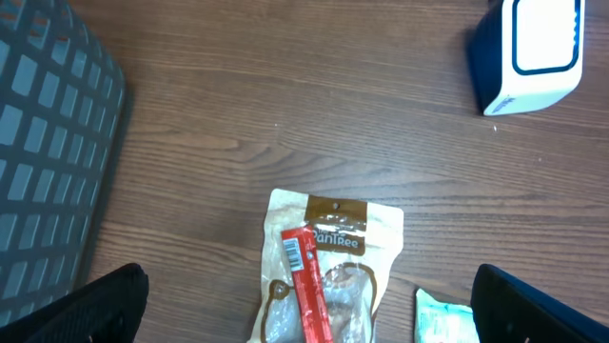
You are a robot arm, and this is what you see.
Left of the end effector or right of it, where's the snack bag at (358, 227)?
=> Right.
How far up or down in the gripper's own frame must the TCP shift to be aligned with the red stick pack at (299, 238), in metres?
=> 0.133 metres down.
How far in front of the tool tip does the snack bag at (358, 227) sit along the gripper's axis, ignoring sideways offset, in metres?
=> 0.210 metres.
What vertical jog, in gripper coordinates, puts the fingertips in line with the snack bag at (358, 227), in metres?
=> 0.132 metres down.
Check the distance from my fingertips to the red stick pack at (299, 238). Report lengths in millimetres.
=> 233 millimetres.
